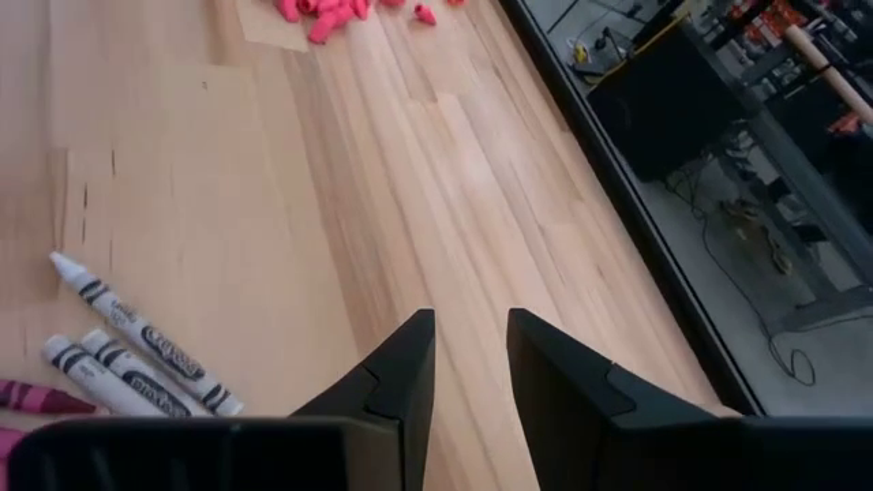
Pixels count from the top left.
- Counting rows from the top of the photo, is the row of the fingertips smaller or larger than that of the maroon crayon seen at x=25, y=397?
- The row number is smaller for the fingertips.
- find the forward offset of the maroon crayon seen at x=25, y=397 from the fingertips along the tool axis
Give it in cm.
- Estimated 1.9 cm.
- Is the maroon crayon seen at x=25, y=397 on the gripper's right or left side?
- The answer is left.
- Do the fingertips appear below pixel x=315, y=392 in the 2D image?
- No.
